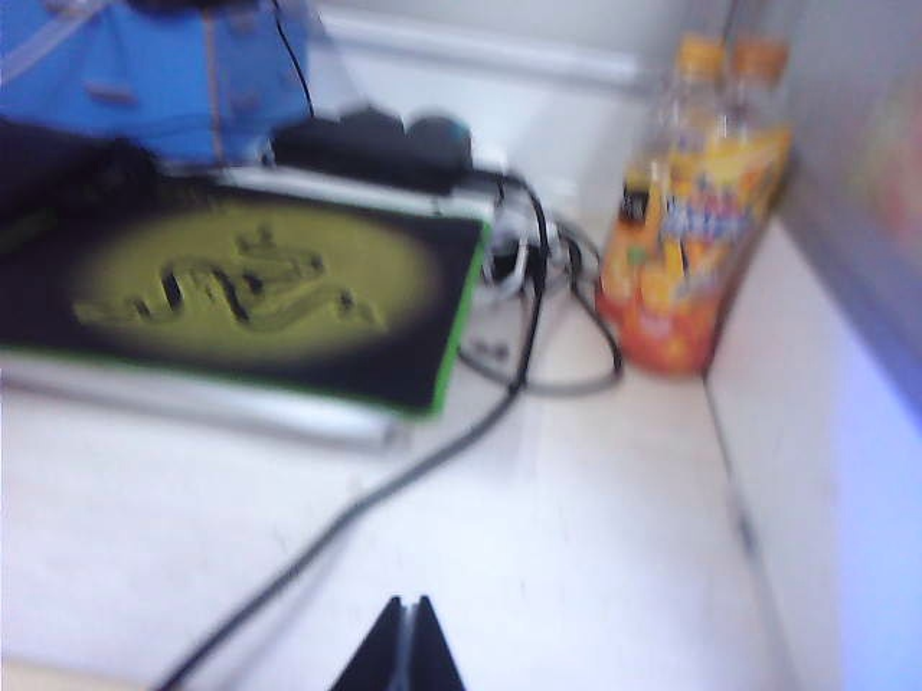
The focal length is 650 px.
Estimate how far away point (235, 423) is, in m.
0.38
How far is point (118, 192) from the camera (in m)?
0.47
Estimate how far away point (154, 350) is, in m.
0.32
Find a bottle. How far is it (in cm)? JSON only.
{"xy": [683, 114], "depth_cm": 41.6}
